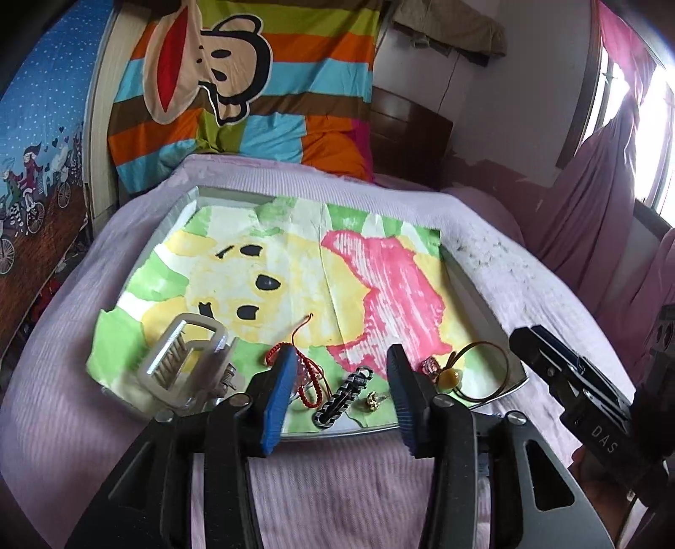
### I'd like to know the distance between the surface at (525,267) and the tray at (473,292). Answer in cm. Tell me briefly.
~21.9 cm

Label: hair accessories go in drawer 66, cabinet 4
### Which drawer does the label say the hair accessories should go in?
The label says they go in drawer 66.

### What's the length of the vector from the surface at (174,313) to the surface at (189,118)? Answer in cm. Tell me briefly.
About 102.7 cm.

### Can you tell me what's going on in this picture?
A gripper's black and blue fingers reach toward a painted tray holding small accessories on a bed, with another gripper at the right and a colorful striped cloth and pink curtains behind.

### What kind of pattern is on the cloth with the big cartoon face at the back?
Wide, multicolored stripes

### If I'm looking through this camera, how far away is the surface at (348,376)? Answer in cm. Tell me briefly.
Roughly 17.8 cm.

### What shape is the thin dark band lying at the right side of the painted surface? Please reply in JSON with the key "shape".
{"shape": "ring"}

### What's the camera's distance to the tray at (473,292)? Answer in cm. Answer in a sentence.
It's 30.0 cm away.

